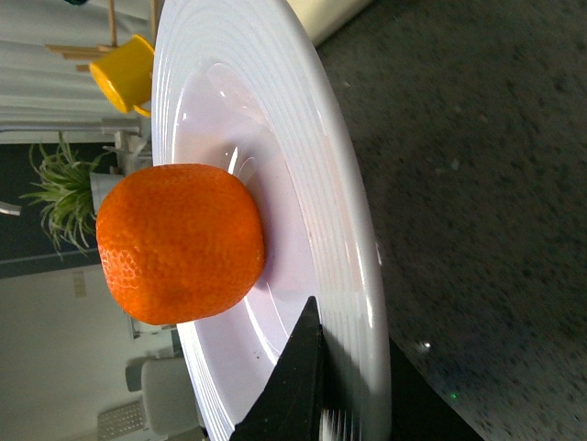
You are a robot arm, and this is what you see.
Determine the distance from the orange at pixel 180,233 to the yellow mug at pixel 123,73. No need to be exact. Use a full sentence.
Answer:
Between the orange at pixel 180,233 and the yellow mug at pixel 123,73, the distance is 15 inches.
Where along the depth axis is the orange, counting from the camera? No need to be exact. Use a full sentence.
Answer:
The orange is at a depth of 5 inches.
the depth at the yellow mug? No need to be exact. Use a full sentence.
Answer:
From where the picture was taken, the yellow mug is about 17 inches away.
